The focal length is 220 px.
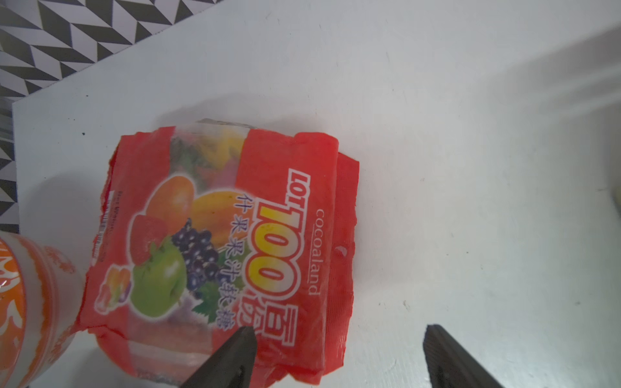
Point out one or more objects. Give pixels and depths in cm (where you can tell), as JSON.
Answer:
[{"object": "red candy bag", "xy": [228, 242], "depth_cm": 11.6}, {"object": "orange bowl", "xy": [19, 303]}]

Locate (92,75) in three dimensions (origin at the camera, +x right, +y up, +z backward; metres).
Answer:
(-0.261, 0.135, -0.242)

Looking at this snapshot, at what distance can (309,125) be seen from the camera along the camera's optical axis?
0.603ft

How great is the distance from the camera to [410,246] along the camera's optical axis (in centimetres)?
15.6

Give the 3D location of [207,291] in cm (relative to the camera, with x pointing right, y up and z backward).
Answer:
(-6.2, -4.2, -11.4)

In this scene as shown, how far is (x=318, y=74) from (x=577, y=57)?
0.18m

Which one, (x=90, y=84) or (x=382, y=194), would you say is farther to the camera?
(x=90, y=84)

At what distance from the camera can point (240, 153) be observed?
12.6 cm

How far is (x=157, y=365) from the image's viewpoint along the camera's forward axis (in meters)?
0.12

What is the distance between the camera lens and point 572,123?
147 mm

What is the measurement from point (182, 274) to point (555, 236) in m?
0.23

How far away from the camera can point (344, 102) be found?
18.0 cm

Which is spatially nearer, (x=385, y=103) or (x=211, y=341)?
(x=211, y=341)

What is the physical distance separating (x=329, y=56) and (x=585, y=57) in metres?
0.18

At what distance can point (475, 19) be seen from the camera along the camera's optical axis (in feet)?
0.56

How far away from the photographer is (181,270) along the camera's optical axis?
11.7cm

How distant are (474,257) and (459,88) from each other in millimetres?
117

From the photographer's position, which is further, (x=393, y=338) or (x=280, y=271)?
(x=393, y=338)
